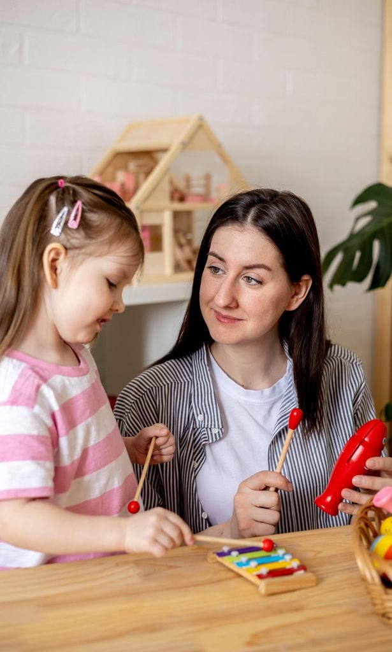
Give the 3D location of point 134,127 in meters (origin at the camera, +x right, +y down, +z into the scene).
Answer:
(-0.21, -0.69, 2.62)

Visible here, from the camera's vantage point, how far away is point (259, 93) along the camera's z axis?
3105 mm

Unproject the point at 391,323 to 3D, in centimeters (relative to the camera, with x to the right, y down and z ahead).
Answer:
(94, -1, 362)

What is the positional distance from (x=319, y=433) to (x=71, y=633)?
89cm

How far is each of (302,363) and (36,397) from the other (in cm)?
78

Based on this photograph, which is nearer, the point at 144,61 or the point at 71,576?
the point at 71,576

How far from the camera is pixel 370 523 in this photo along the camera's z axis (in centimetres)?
108

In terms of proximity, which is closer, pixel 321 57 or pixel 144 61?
pixel 144 61

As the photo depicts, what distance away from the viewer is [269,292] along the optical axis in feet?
5.14

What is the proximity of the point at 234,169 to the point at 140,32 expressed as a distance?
664 mm

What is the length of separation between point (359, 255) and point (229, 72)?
3.16ft

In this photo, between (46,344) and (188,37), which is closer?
(46,344)

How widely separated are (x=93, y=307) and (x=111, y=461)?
25 cm

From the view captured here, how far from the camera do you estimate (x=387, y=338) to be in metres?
3.63

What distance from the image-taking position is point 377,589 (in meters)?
0.93

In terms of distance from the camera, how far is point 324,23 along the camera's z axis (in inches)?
129

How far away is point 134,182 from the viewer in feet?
7.98

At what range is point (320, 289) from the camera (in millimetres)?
1699

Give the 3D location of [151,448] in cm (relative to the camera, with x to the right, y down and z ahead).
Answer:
(-8, 21, 128)

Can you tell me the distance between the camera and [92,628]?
2.92 ft

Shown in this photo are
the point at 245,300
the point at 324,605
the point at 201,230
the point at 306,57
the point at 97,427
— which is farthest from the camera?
the point at 306,57

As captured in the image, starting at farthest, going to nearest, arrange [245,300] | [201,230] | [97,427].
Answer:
[201,230] > [245,300] > [97,427]

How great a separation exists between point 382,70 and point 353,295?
3.45 ft
